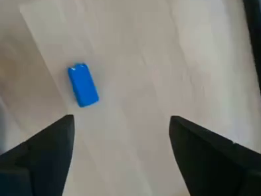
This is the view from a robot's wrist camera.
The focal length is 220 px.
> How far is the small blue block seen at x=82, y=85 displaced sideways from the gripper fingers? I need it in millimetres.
left by 30
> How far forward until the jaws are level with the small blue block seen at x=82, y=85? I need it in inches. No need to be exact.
3
